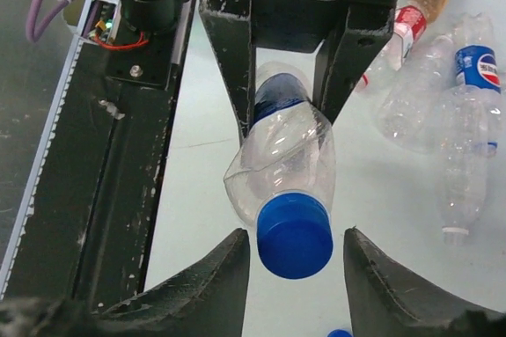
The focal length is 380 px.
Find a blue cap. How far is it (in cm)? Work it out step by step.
Position in the image: (295, 236)
Opposite edges: (295, 193), (295, 278)
Size in the image = 278 - 193 = 85 px
Actual size ≈ 3.4 cm
Distance from the camera = focal length * actual size / size in the image = 380 * 3.4 / 85 = 15.2 cm
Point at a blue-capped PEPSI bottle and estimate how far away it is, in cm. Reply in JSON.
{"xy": [476, 70], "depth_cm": 54.9}
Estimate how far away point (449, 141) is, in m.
0.50
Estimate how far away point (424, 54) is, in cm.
57.3
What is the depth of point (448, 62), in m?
0.57
